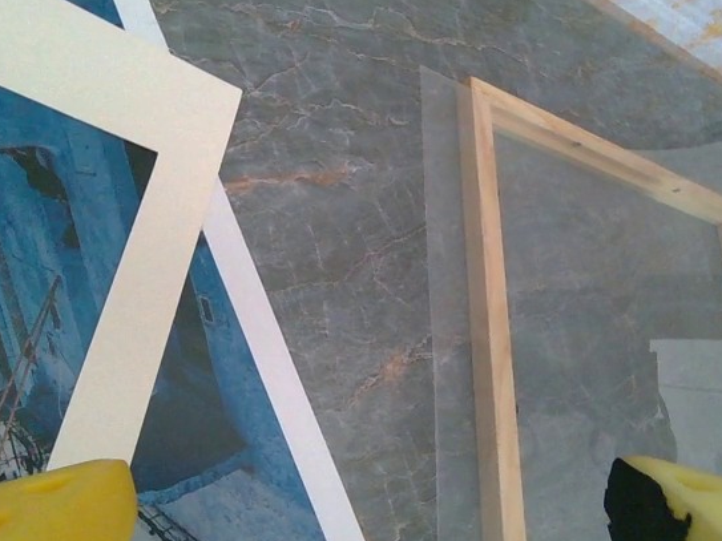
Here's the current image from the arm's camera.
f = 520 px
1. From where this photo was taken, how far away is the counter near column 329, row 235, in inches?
About 10.0 in.
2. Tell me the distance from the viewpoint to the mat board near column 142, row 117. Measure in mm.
About 222 mm.
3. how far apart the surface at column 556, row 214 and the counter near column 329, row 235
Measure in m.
About 0.182 m.
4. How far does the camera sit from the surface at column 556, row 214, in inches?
About 14.1 in.
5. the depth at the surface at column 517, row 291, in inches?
About 12.4 in.
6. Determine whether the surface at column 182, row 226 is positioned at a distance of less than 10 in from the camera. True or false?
True.
